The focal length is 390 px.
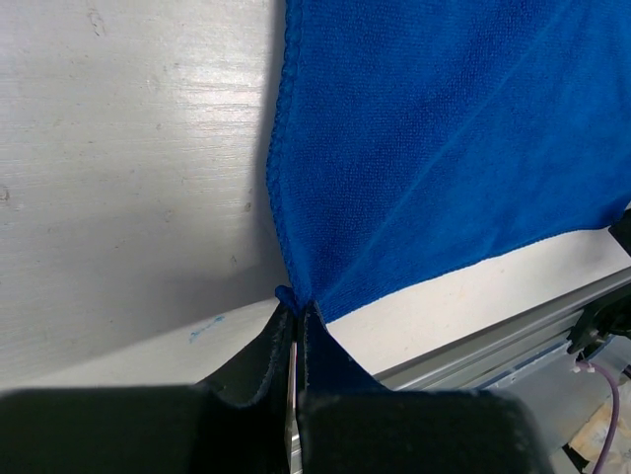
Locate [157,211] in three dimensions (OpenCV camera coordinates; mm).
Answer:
(-49, -8, 114)

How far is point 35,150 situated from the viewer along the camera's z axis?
91mm

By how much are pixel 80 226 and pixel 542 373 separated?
0.48 m

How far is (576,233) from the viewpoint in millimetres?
276

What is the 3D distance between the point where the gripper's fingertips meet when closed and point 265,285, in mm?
16

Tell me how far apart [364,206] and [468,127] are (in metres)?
0.06

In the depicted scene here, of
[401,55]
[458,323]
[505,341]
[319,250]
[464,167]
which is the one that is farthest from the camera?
[505,341]

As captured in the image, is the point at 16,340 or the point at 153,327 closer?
the point at 16,340

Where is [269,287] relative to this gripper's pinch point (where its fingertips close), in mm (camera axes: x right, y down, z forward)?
(-13, -5, 6)

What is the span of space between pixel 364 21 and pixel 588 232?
0.26 metres

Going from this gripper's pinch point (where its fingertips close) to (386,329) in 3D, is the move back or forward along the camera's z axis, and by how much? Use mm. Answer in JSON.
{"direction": "forward", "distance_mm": 69}

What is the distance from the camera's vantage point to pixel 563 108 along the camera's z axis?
7.23 inches

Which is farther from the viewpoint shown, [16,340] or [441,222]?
[441,222]

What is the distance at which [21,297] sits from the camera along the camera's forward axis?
0.11 m

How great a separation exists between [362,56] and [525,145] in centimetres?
11.1

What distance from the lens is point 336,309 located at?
178 mm

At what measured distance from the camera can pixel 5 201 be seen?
94 millimetres

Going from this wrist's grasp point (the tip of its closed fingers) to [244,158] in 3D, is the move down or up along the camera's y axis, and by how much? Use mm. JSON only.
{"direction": "up", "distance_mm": 50}

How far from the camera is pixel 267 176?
0.12 metres

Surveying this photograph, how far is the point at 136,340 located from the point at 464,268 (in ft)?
0.56

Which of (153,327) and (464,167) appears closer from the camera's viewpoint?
(153,327)

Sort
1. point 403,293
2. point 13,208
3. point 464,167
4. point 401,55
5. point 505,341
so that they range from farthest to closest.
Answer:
1. point 505,341
2. point 403,293
3. point 464,167
4. point 401,55
5. point 13,208

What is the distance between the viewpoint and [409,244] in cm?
18.3

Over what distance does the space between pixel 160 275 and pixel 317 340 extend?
60mm

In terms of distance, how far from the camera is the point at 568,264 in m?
0.30

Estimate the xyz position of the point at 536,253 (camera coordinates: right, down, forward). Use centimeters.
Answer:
(14.7, 0.9, 26.0)

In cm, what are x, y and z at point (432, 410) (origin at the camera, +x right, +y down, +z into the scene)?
(0.9, 1.4, 3.2)
